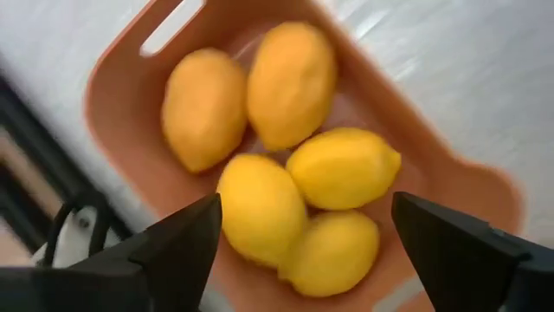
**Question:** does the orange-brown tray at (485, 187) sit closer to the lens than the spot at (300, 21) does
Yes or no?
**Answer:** yes

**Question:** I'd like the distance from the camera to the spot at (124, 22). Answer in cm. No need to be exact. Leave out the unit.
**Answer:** 23

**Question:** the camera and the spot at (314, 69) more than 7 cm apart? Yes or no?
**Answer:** yes

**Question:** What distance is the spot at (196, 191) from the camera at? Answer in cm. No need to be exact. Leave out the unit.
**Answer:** 18

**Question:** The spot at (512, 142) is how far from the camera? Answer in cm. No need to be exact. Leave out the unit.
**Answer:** 19

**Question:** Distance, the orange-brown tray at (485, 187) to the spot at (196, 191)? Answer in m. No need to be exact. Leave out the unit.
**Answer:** 0.16

